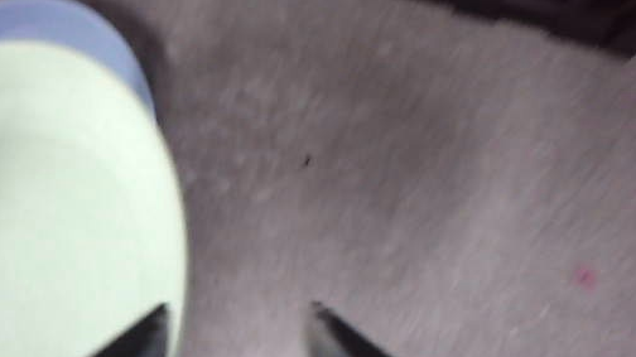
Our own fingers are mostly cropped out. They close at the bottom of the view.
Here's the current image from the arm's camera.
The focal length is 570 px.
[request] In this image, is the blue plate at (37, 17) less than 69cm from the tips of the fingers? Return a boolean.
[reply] true
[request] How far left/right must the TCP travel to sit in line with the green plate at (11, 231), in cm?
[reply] left 10.2cm
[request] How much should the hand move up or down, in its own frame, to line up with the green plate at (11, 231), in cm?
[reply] down 2.7cm
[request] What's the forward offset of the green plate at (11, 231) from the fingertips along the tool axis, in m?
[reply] 0.123m
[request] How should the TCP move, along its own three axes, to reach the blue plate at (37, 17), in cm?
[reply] left 13.9cm; up 5.3cm; forward 29.3cm
